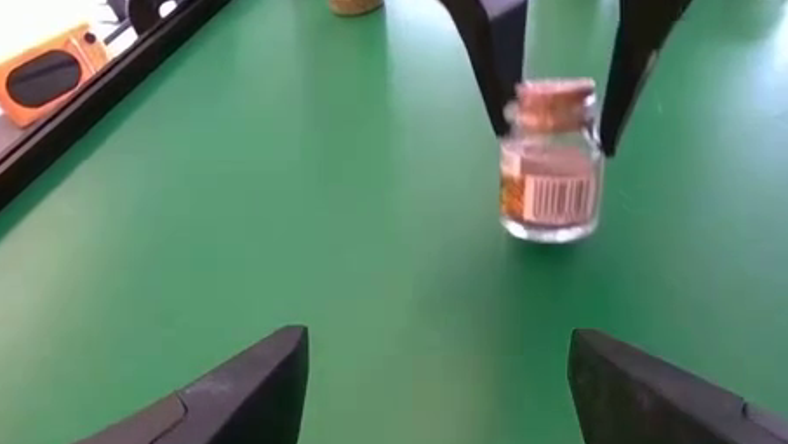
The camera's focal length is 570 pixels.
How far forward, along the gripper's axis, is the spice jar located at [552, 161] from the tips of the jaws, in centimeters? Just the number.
11.2
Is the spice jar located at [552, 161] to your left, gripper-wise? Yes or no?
no
